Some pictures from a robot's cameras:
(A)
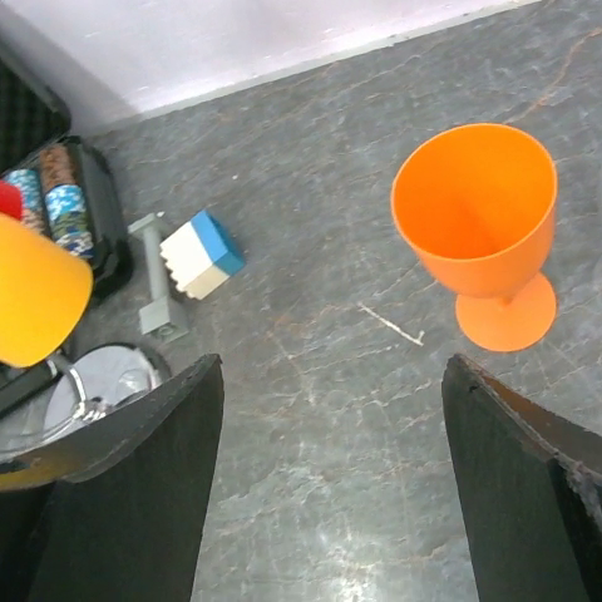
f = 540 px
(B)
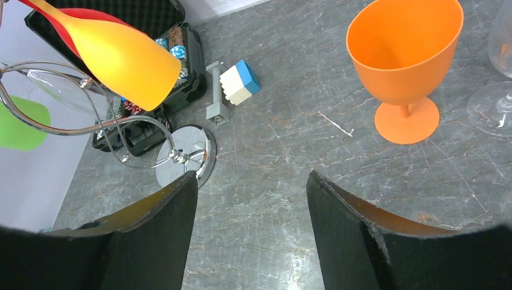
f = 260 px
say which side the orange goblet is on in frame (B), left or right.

right

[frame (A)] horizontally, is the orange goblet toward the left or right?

right

